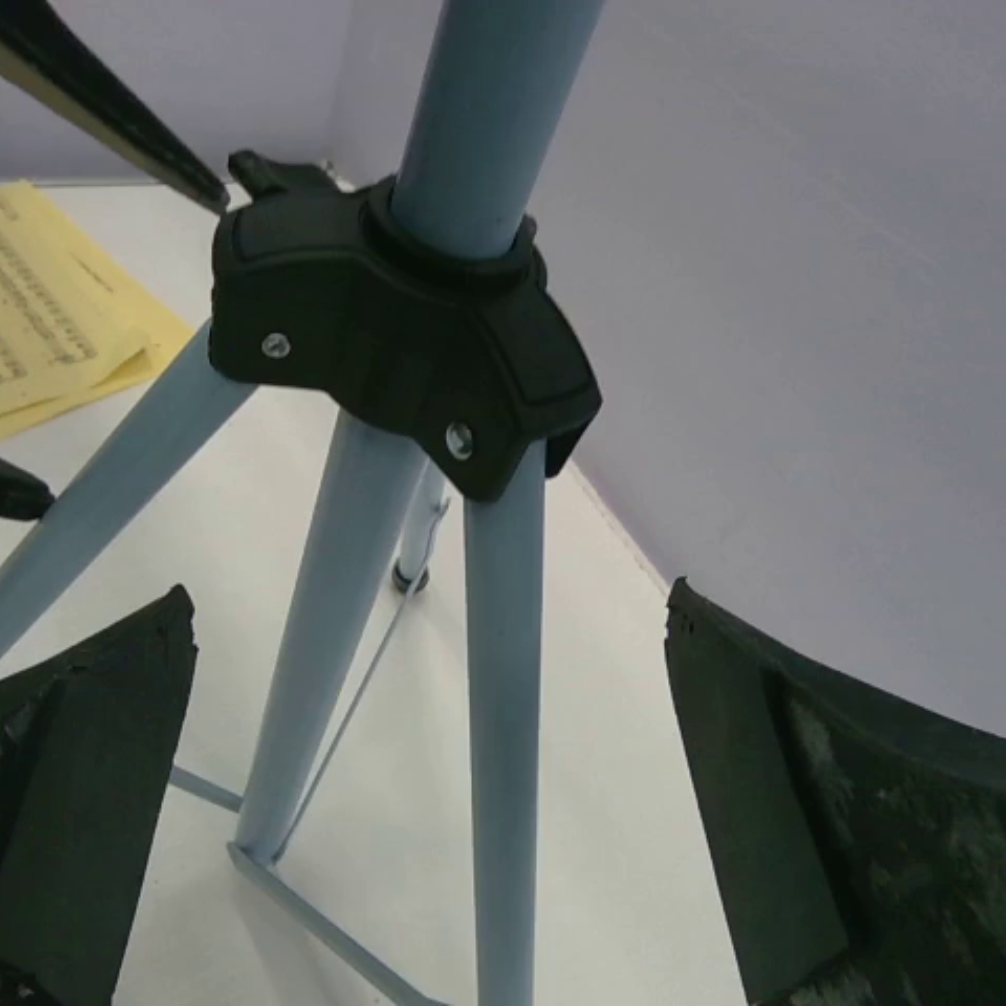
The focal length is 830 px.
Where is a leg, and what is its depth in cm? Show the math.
Pixel: (1, 602)
Endpoints: (39, 523), (88, 565)
Size in pixels = sqrt((88 - 39)^2 + (565 - 523)^2) = 65 px
Real size ≈ 1.3 cm
Depth = focal length * real size / size in pixels = 830 * 1.3 / 65 = 16.6 cm
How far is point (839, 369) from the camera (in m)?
0.387
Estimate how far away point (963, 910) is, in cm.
6.2
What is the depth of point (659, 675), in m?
0.456
